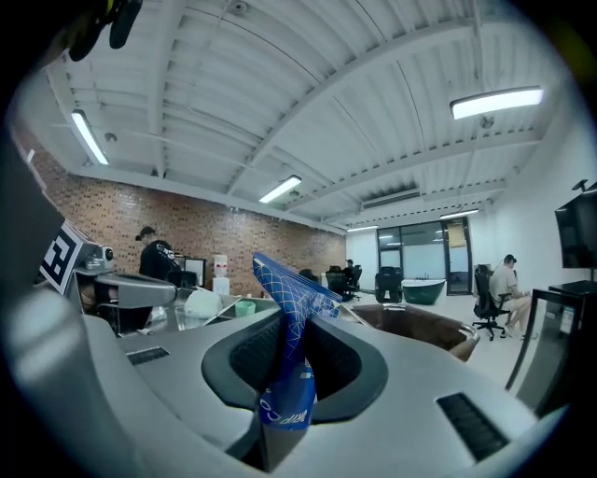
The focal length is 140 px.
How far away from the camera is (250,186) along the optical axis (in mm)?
3735

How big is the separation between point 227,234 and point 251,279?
5.021 ft

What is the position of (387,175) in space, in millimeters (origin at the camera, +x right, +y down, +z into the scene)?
(2042, -1460, 2557)

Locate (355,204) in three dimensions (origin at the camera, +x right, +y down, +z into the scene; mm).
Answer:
(2176, -1304, 4587)

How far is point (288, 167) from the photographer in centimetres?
297.4

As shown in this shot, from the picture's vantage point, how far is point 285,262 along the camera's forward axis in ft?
16.79

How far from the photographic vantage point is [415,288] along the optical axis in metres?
3.98

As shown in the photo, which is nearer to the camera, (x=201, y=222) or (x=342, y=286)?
(x=201, y=222)

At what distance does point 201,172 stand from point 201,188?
0.66 meters

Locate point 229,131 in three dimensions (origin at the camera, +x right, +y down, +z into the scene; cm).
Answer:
(-109.6, -189.8, 191.7)

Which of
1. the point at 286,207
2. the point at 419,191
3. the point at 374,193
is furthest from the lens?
the point at 286,207

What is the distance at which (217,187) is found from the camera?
12.257ft

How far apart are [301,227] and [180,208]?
430.2 centimetres

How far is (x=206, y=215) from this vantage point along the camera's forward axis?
3.48 m

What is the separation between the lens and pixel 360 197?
4174mm

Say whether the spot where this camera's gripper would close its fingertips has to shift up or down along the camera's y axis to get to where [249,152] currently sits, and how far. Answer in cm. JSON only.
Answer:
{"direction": "up", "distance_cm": 185.2}

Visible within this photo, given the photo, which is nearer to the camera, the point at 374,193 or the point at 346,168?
the point at 346,168

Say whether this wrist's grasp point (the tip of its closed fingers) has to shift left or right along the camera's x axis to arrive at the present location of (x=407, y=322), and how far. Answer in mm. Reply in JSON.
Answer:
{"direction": "right", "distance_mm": 548}

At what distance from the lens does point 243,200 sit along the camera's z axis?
4.23 metres

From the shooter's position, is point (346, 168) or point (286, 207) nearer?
point (346, 168)

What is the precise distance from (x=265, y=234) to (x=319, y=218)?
2.76m

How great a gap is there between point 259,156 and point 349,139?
5.379 ft

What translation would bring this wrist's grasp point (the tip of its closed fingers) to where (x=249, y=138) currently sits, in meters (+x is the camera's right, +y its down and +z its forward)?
(-0.776, -1.908, 2.025)

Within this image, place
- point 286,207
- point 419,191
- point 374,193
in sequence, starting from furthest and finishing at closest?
1. point 286,207
2. point 374,193
3. point 419,191

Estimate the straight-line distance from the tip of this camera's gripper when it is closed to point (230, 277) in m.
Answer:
4.17

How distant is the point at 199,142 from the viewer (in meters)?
2.04

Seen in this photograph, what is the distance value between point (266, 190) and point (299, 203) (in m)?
1.21
